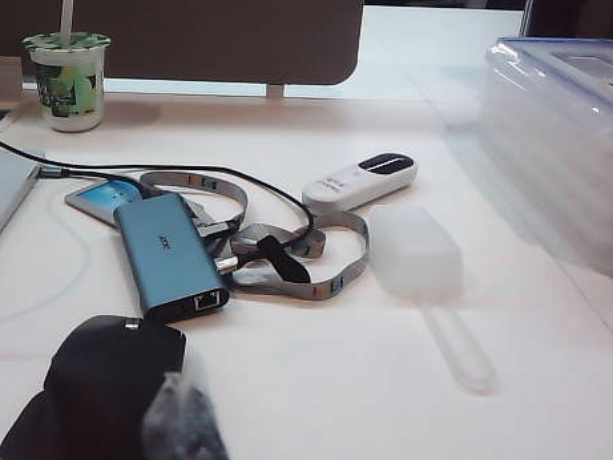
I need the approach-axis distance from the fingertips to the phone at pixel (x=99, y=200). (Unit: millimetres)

Around 357 millimetres forward.

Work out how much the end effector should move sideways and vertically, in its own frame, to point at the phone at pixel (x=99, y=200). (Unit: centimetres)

Move the gripper 11.5 centimetres left and 21.9 centimetres down.

